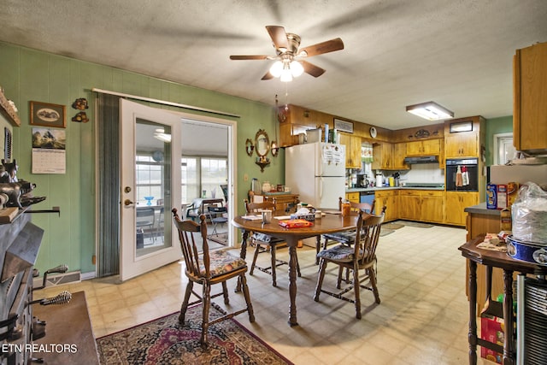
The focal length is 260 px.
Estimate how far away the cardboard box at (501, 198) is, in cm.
207.6
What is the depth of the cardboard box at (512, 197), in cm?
201.4
